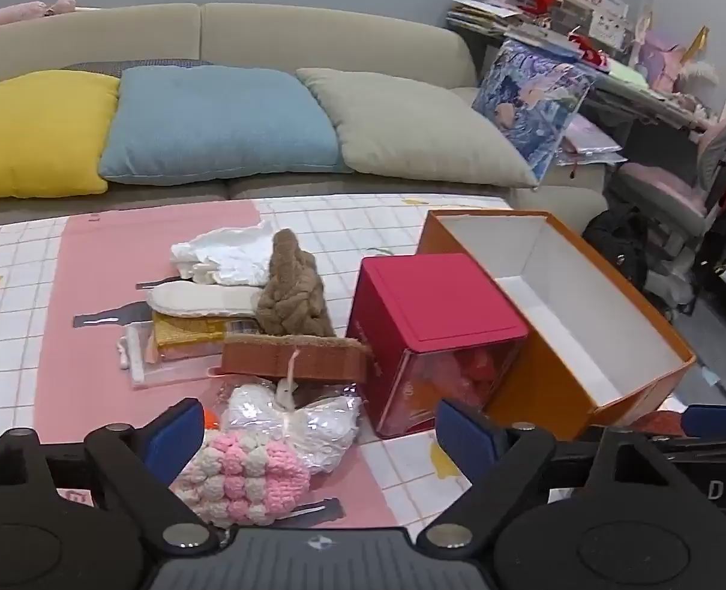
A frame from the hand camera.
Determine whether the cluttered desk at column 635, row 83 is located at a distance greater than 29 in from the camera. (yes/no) yes
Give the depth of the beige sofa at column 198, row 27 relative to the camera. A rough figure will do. 108 cm
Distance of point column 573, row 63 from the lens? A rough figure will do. 110 cm
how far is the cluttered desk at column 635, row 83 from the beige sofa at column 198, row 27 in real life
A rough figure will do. 148 cm
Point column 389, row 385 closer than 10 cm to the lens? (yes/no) no
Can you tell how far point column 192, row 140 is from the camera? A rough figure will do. 64 cm
